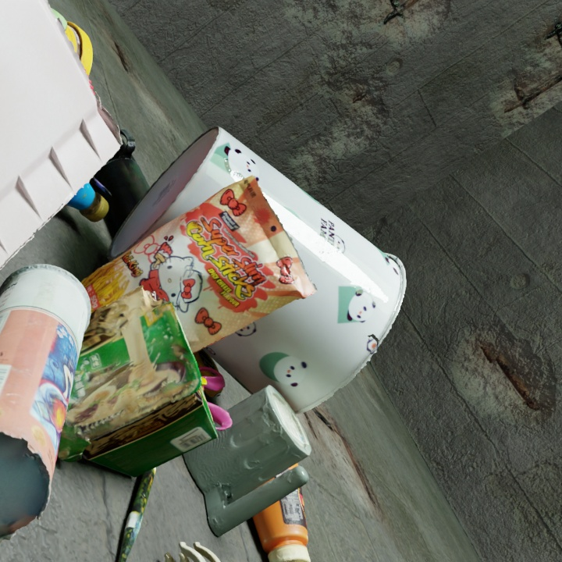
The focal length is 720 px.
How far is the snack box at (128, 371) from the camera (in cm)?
56.4
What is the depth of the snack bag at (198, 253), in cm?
64.4
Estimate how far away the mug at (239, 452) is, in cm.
69.5
